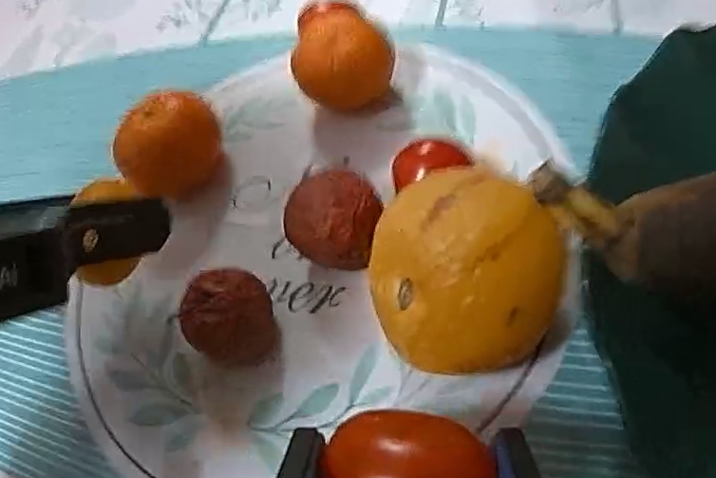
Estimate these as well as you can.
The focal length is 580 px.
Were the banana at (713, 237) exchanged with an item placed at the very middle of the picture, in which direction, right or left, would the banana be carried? left
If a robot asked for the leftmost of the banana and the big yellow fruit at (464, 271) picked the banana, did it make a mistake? yes
